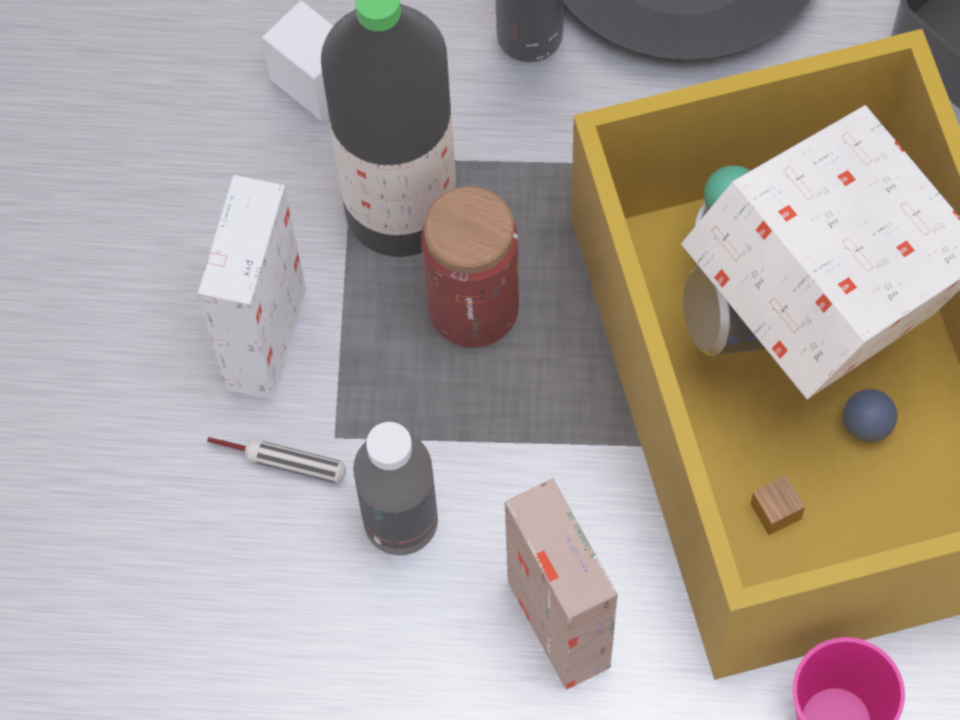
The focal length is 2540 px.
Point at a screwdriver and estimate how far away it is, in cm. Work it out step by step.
Location: (289, 459)
Endpoints: (207, 438), (344, 473)
Apparent size = √((344 - 207)² + (473 - 438)²) = 141 px
True size ≈ 10.7 cm
Distance = focal length × true size / apparent size = 2540 × 10.7 / 141 = 192.8 cm
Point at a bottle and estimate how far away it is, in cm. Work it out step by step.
Location: (389, 121)
Endpoints: (331, 132), (451, 123)
Apparent size = √((451 - 331)² + (132 - 123)²) = 120 px
True size ≈ 8.5 cm
Distance = focal length × true size / apparent size = 2540 × 8.5 / 120 = 179.9 cm
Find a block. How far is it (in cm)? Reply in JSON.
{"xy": [299, 56], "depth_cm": 194.4}
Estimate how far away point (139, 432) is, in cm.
190.2
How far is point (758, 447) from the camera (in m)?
1.883
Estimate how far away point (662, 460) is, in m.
1.799
